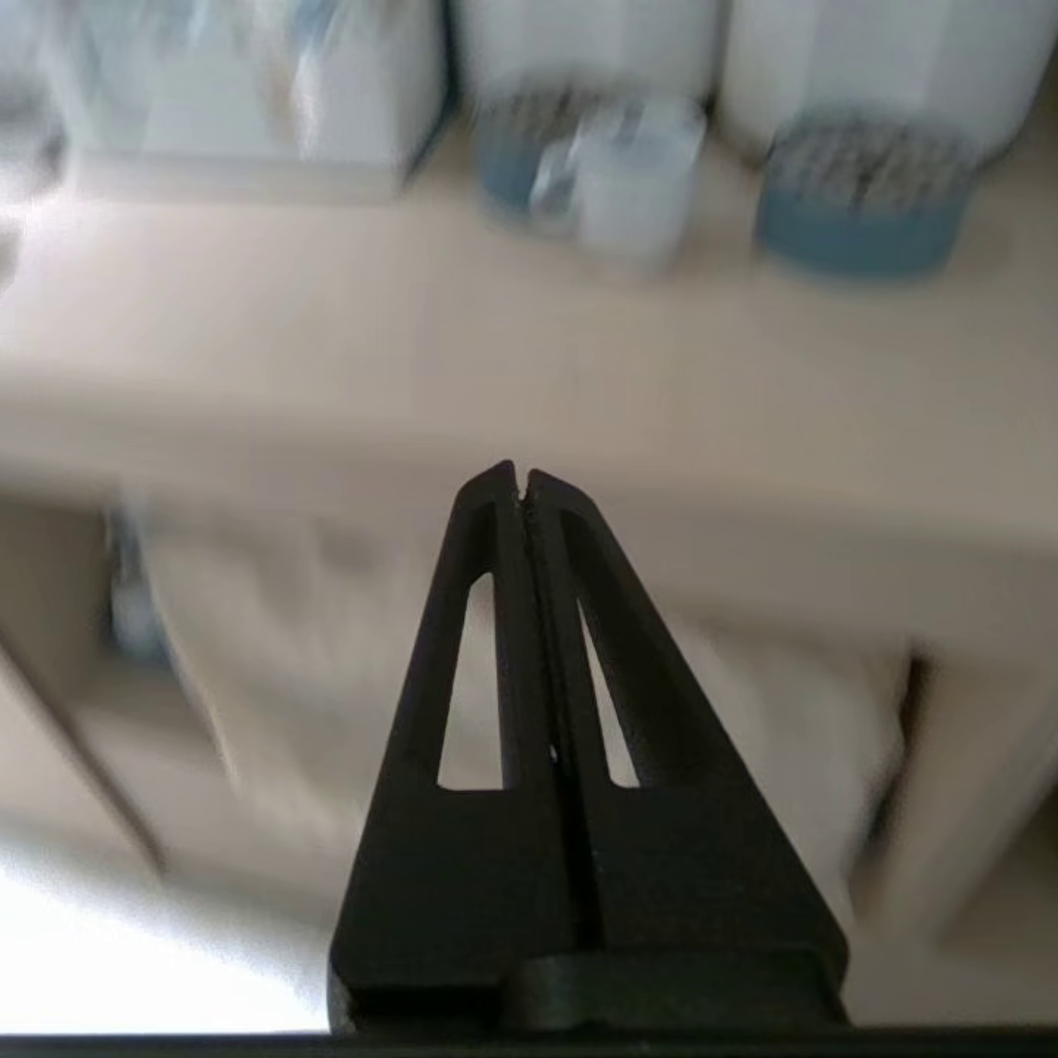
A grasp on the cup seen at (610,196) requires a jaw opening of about 0.090 metres.
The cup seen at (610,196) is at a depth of 0.549 metres.
